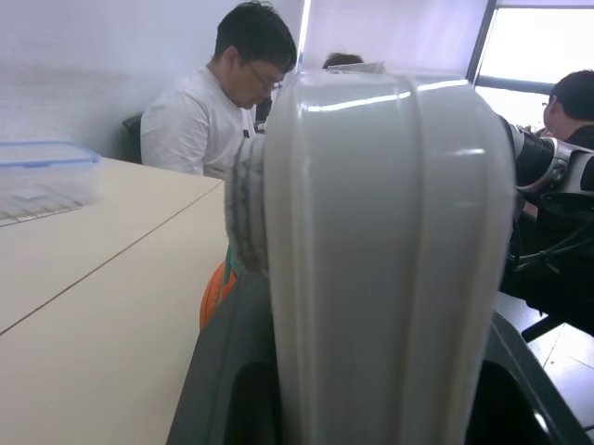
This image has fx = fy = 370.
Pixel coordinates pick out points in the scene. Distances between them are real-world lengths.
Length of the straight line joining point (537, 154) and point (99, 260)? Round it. Straight line: 49 centimetres.
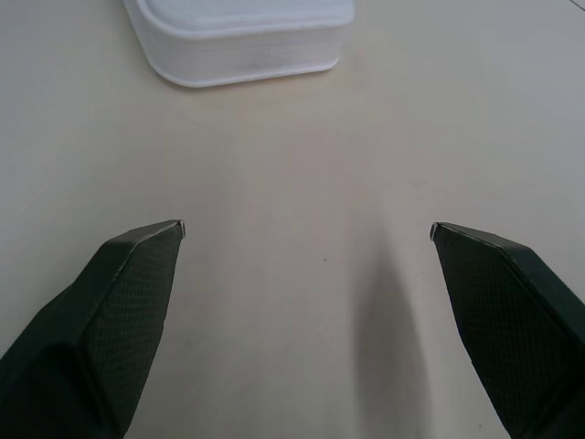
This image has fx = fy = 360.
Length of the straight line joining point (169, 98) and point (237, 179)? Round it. Straight line: 5 centimetres.
